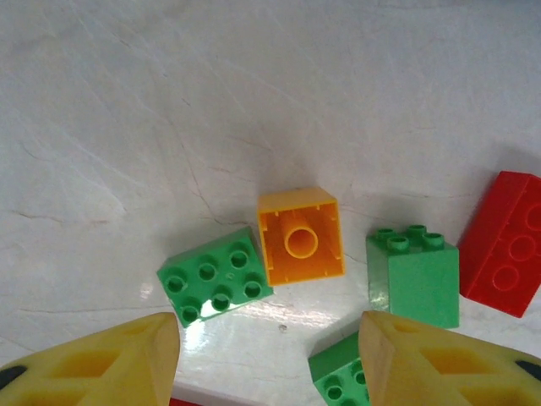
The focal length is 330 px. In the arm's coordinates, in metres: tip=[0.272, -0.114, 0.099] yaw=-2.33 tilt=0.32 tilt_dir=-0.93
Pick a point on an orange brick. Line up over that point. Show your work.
Orange brick: pixel (299, 220)
Where the gripper would land: (261, 274)
Gap right in the image ≈ 0.015 m
Gap up in the image ≈ 0.022 m
Image right, in the arm's axes = (cos(yaw), sin(yaw)) = (cos(-2.33), sin(-2.33)) = (-0.688, -0.725)
Image up, in the arm's axes = (-sin(yaw), cos(yaw)) = (0.725, -0.688)
Move = gap right · image right + gap up · image up = 0.015 · (-0.688, -0.725) + 0.022 · (0.725, -0.688) = (0.006, -0.026) m
New position = tip + move = (0.272, -0.114) + (0.006, -0.026) = (0.278, -0.140) m
Length of the move = √(0.006² + (-0.026)²) = 0.027 m
Lined up to begin with (within 0.02 m)? 0.027 ≥ 0.02, so no
